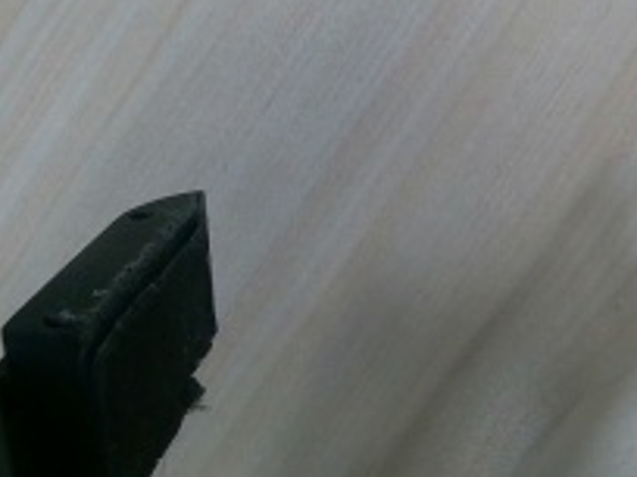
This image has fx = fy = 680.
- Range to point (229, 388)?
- About 144 millimeters.
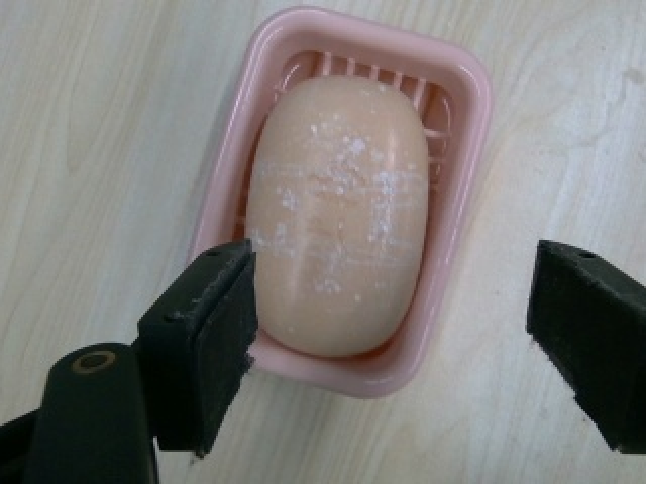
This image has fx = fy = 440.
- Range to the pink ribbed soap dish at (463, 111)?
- About 144 millimeters.
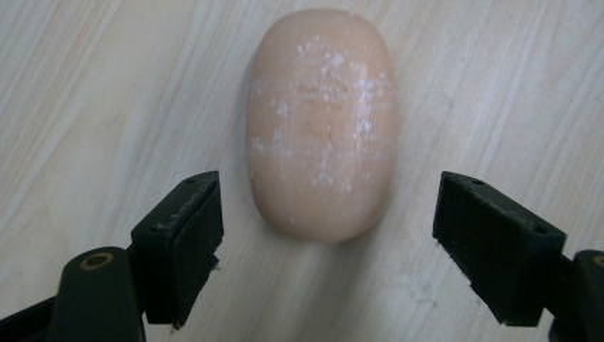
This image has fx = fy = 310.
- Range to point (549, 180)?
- About 134 millimeters.
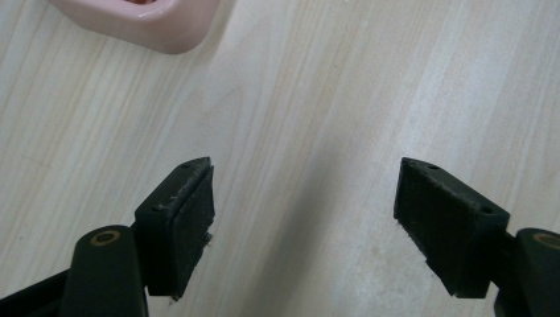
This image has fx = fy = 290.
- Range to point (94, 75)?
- About 159 millimeters.
